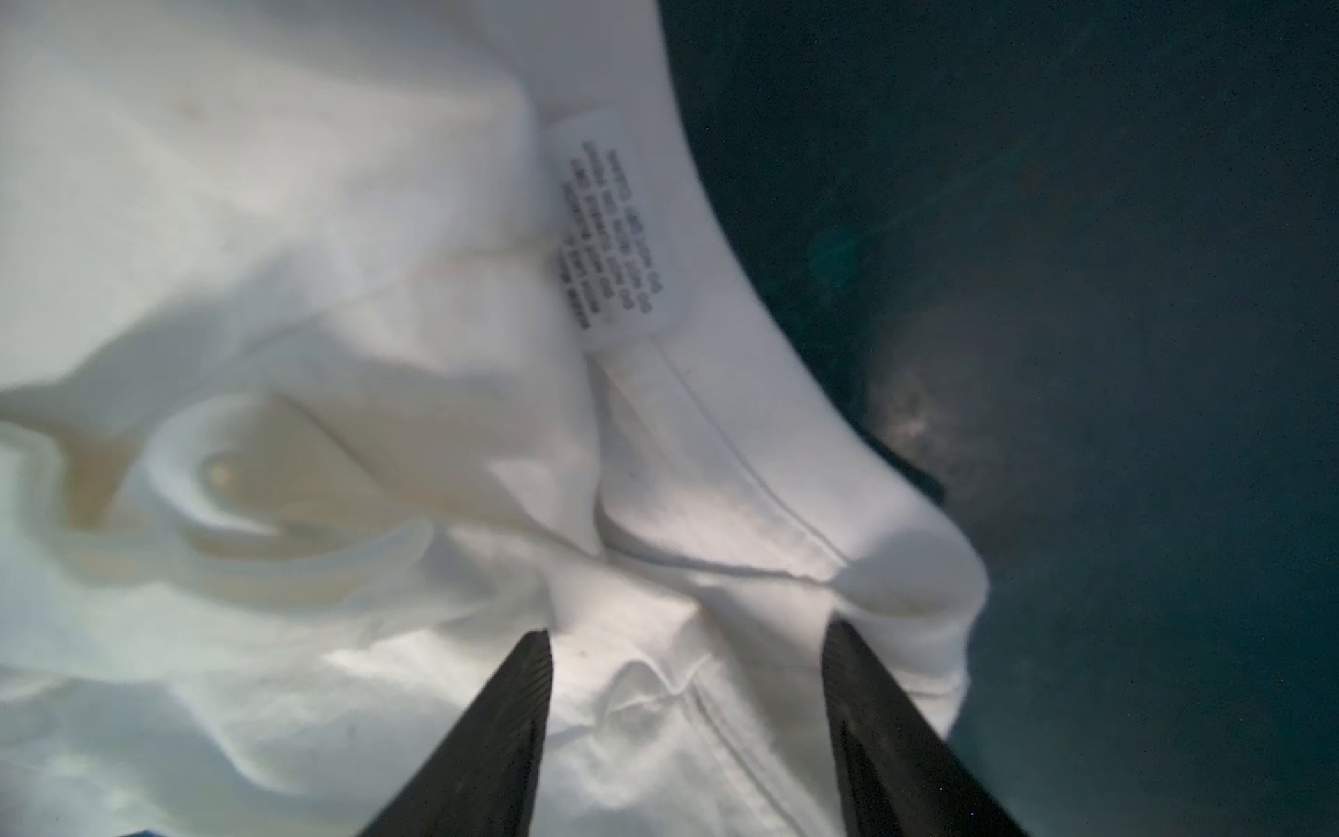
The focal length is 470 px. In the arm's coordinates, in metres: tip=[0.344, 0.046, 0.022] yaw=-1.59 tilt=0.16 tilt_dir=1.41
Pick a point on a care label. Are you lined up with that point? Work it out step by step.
Care label: at (612, 239)
Spot straight below the gripper: (666, 658)
Error right in the picture ≈ -0.008 m
Error up in the picture ≈ 0.076 m
Picture right, in the arm's axes = (cos(yaw), sin(yaw)) = (cos(-1.59), sin(-1.59)) = (-0.019, -1.000)
Picture up, in the arm's axes = (-sin(yaw), cos(yaw)) = (1.000, -0.019)
Move = error right × picture right + error up × picture up = -0.008 × (-0.019, -1.000) + 0.076 × (1.000, -0.019) = (0.076, 0.007) m
Target = tip + move = (0.344, 0.046) + (0.076, 0.007) = (0.420, 0.053) m
Length of the move = √(0.076² + 0.007²) = 0.076 m
Lined up (within 0.02 m)? 0.076 ≥ 0.02, so no
